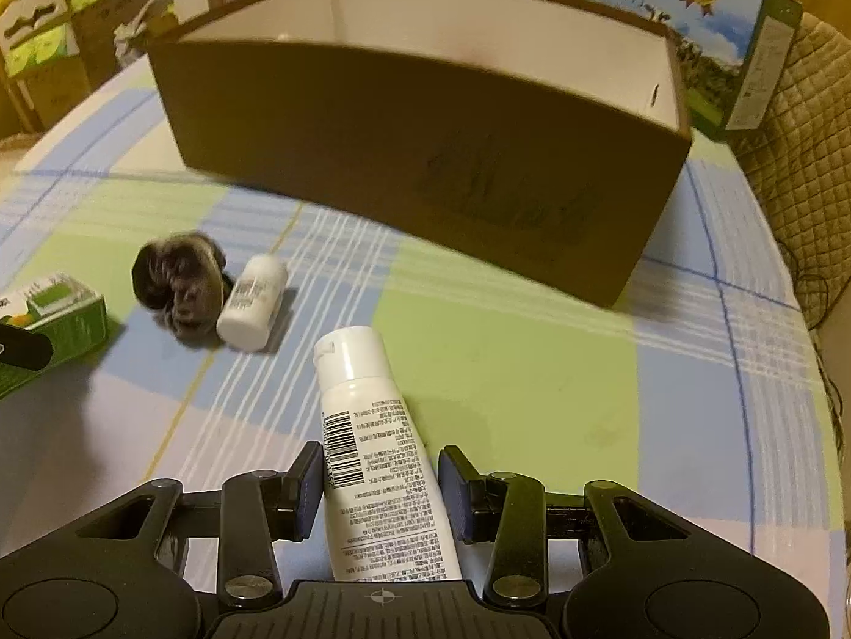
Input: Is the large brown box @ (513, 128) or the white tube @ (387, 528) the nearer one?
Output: The white tube
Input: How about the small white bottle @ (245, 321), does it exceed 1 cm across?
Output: Yes
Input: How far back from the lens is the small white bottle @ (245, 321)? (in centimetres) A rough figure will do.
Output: 22 cm
